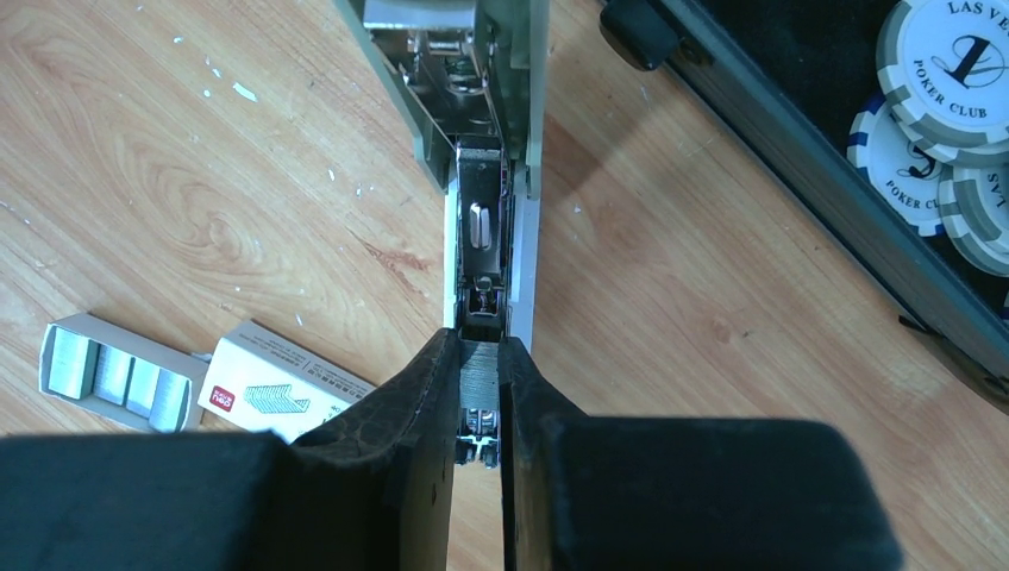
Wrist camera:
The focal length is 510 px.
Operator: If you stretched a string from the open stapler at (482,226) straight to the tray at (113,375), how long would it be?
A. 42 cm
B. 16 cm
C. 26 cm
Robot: B
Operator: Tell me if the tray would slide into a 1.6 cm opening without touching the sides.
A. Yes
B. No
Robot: B
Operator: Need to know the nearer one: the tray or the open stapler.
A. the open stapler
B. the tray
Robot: A
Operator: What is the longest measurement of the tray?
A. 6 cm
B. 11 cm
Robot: A
